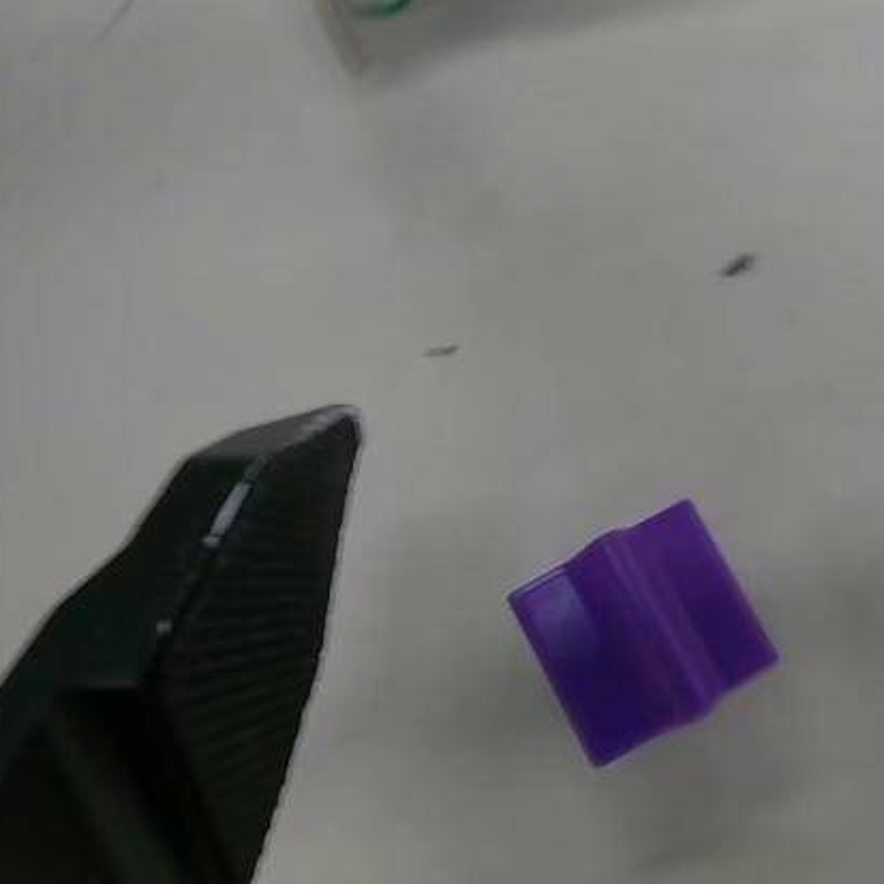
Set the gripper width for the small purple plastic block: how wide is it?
28 mm

